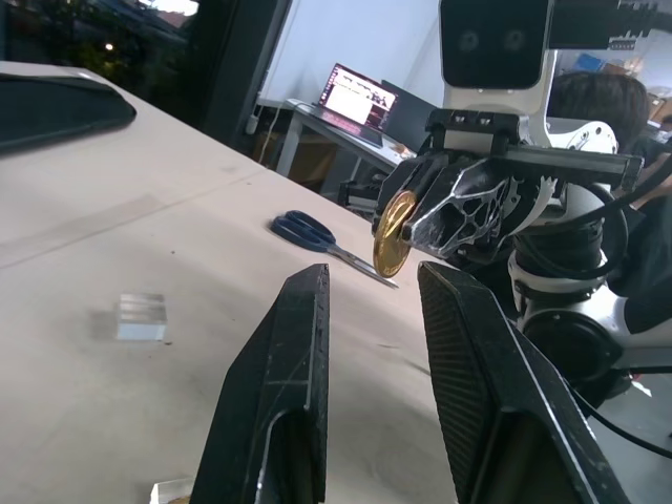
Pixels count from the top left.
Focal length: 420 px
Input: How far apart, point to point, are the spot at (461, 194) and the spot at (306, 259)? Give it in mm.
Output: 359 millimetres
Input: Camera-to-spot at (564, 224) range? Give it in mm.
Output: 259 millimetres
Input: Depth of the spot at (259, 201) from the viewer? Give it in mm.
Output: 561 millimetres
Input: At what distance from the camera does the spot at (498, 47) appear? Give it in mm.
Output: 157 millimetres
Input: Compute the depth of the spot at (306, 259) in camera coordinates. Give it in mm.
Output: 474 millimetres
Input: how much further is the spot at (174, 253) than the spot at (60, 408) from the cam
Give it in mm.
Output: 162 millimetres
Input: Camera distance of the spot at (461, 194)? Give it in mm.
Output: 124 millimetres
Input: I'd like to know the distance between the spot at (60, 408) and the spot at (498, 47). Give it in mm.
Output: 268 millimetres
